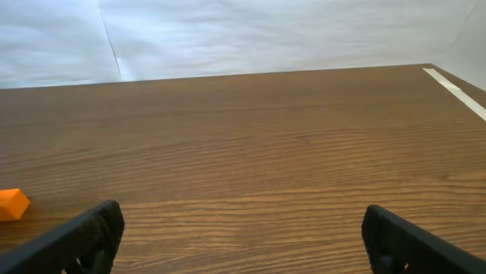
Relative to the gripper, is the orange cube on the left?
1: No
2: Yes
2
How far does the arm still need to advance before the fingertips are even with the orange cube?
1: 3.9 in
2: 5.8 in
2
